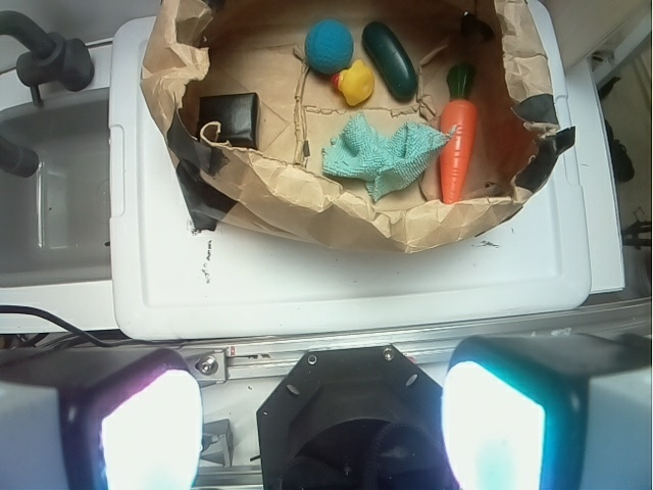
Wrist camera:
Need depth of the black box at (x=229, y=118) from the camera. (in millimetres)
Its depth is about 265 mm.
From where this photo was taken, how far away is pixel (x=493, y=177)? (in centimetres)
It's about 26.3 cm away.
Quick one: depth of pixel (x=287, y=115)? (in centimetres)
Pixel (x=287, y=115) sits about 28.6 cm away.
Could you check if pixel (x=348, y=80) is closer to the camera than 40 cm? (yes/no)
yes
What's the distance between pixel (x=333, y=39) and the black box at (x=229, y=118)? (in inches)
My estimate is 4.1 in.
